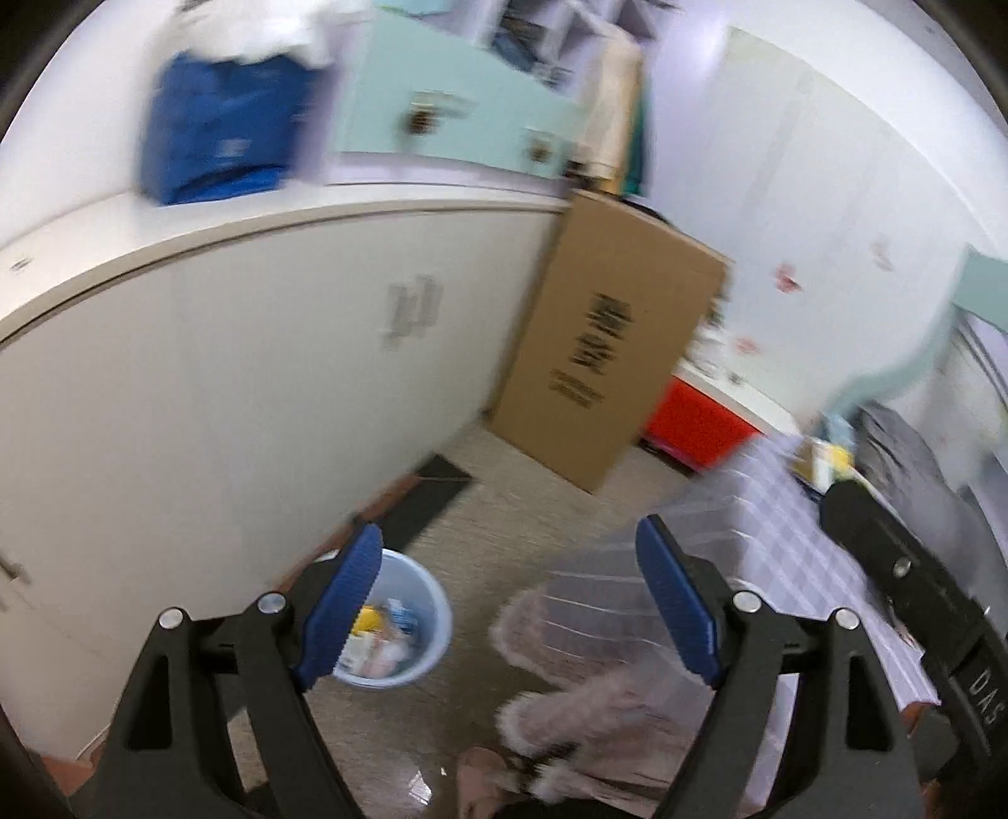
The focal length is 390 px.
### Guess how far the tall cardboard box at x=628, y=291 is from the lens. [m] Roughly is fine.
About 0.89m.

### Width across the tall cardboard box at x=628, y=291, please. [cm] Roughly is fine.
About 42cm.

